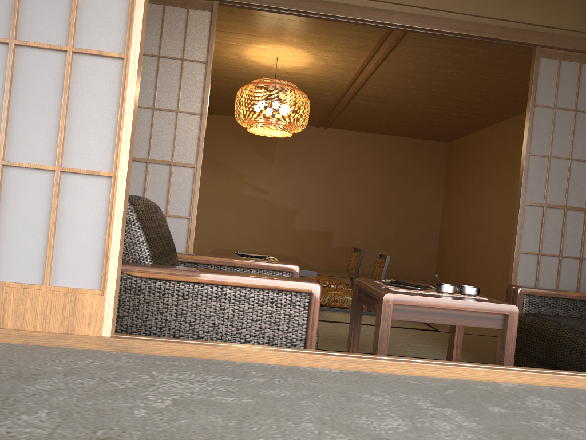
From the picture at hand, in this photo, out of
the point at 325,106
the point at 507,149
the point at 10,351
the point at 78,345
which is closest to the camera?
the point at 10,351

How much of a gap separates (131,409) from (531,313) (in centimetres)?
223

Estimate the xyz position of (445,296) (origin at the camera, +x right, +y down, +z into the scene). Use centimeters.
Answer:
(61, 26, 201)

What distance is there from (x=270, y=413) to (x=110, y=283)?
54 cm

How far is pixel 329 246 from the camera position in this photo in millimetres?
8941

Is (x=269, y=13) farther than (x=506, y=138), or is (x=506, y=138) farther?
(x=506, y=138)

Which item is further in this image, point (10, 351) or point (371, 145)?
point (371, 145)

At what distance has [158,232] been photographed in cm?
207

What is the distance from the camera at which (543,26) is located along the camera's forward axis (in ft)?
10.1

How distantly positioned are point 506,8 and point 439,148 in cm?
617

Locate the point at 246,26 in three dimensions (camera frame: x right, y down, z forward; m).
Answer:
(-0.43, -1.87, 4.66)

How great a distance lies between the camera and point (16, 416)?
2.60ft

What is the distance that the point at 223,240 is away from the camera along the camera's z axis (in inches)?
346

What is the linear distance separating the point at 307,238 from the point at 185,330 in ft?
23.6

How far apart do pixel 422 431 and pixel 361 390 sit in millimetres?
216

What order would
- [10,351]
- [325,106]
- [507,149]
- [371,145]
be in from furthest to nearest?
[371,145] → [325,106] → [507,149] → [10,351]

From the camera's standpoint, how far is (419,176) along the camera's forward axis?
9058 mm

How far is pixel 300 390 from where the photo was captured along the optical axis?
1062mm

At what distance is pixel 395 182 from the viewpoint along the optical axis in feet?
29.6

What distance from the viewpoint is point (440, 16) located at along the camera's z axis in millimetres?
3032

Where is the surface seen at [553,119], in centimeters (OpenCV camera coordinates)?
(157, -67, 306)

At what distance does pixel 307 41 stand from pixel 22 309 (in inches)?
168

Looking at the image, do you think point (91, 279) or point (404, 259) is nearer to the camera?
point (91, 279)
